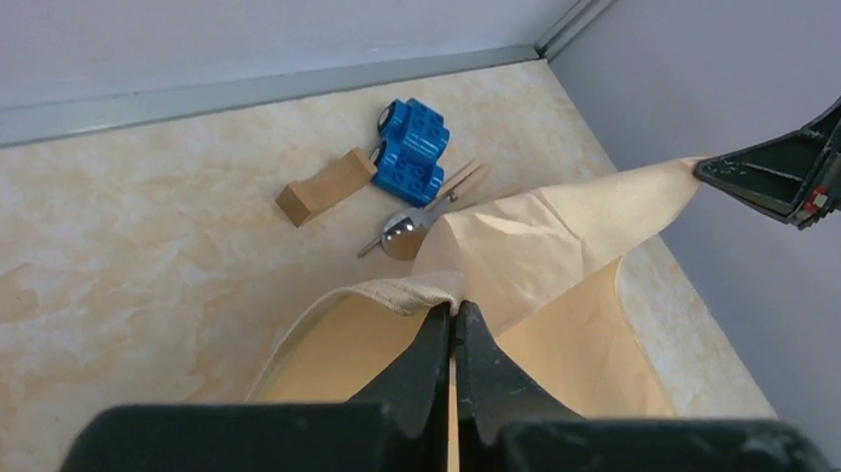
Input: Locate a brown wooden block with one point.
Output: (x=324, y=187)
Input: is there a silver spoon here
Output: yes
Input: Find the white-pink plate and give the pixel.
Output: There isn't a white-pink plate in this view.
